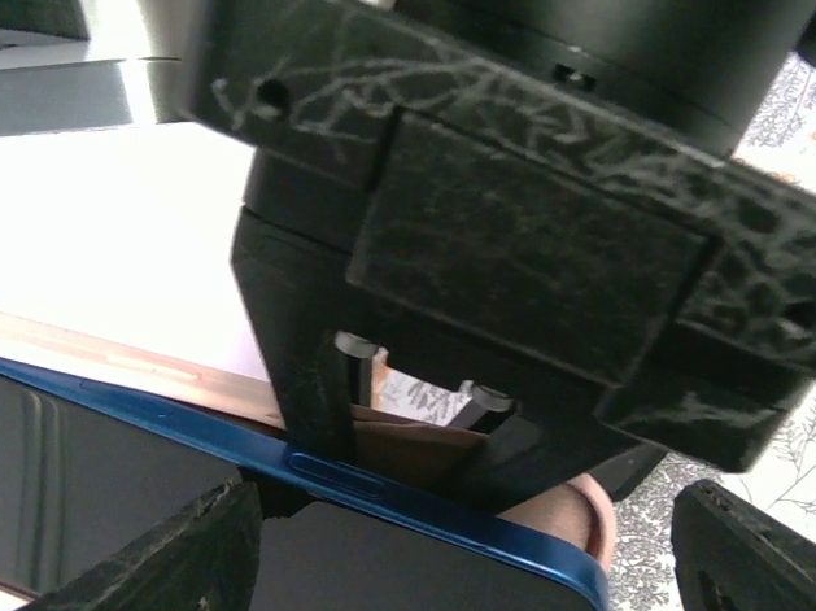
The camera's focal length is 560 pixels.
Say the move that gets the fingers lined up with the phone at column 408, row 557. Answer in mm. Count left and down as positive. (+9, +5)
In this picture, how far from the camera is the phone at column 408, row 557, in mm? 93
